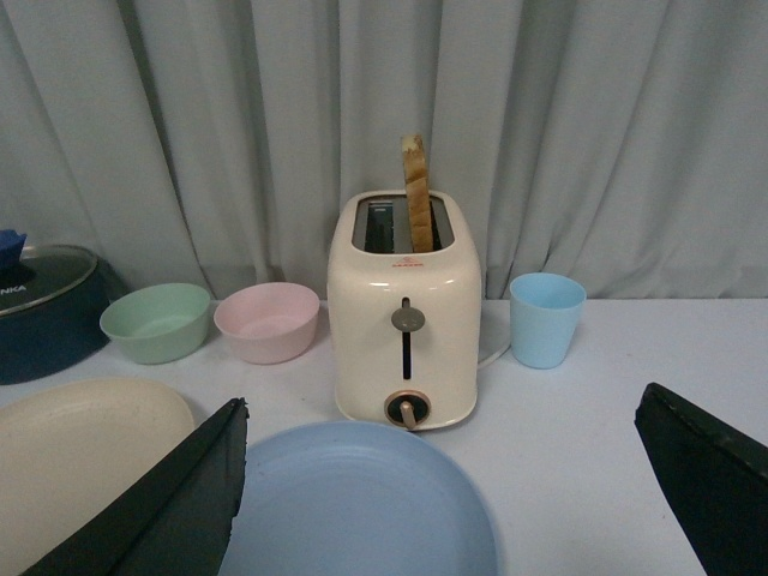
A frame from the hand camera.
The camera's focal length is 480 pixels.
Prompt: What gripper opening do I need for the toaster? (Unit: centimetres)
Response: 11.9 cm.

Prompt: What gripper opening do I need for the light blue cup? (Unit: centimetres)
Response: 6.5 cm.

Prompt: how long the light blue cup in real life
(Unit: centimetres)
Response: 9.9 cm.

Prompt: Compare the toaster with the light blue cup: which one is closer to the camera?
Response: The toaster.

